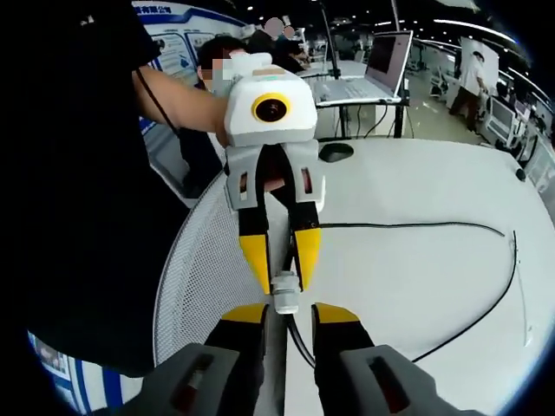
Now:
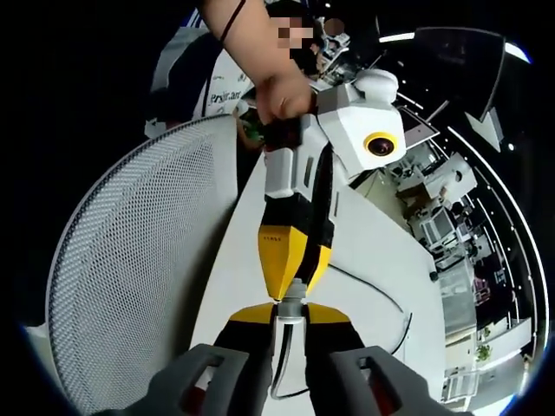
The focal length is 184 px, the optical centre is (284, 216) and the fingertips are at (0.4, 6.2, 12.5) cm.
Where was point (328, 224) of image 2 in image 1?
[302, 206]
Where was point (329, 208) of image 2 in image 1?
[296, 190]
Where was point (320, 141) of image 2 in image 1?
[248, 154]
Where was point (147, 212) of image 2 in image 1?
[211, 264]
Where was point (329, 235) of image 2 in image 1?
[310, 214]
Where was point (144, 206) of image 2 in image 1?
[207, 261]
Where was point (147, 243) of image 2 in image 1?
[222, 288]
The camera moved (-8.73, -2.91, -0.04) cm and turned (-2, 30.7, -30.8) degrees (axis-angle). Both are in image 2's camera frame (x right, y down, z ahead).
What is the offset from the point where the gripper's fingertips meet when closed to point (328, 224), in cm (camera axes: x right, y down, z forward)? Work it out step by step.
Same point in image 1: (302, 206)
Lens distortion: small
Corrected for the turn = (302, 206) rotated by (2, -30.7, 30.8) degrees = (208, 182)
Disparity in x = 208 - 328 = -120 px
Pixels from centre = 208 - 284 = -76 px
Depth = (focal length * move right - pixels from centre * move ahead) / disparity = (184 * (-8.73) - (-76) * (-0.04)) / (-120) = (-1606.32 - 3.04) / (-120) = -1609.36 / (-120) = 13.4 cm
Right of the camera = (x - centre x) * depth / focal length = (328 - 284) * 13.4 / 184 = 3.2 cm
Down from the camera = (y - centre y) * depth / focal length = (224 - 216) * 13.4 / 184 = 0.6 cm
From the fingertips = (right, down, depth) - fingertips = (3.2, 0.6, 13.4) - (0.4, 6.2, 12.5) = (2.8, -5.6, 0.9) cm
Is that point where the fingertips would close? no
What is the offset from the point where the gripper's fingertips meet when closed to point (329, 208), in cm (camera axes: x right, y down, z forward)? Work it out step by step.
Same point in image 1: (296, 190)
Lens distortion: small
Corrected for the turn = (296, 190) rotated by (2, -30.7, 30.8) degrees = (211, 164)
Disparity in x = 211 - 329 = -118 px
Pixels from centre = 211 - 284 = -73 px
Depth = (focal length * move right - pixels from centre * move ahead) / disparity = (184 * (-8.73) - (-73) * (-0.04)) / (-118) = (-1606.32 - 2.92) / (-118) = -1609.24 / (-118) = 13.6 cm
Right of the camera = (x - centre x) * depth / focal length = (329 - 284) * 13.6 / 184 = 3.3 cm
Down from the camera = (y - centre y) * depth / focal length = (208 - 216) * 13.6 / 184 = -0.6 cm
From the fingertips = (right, down, depth) - fingertips = (3.3, -0.6, 13.6) - (0.4, 6.2, 12.5) = (2.9, -6.8, 1.1) cm
Is that point where the fingertips would close? no
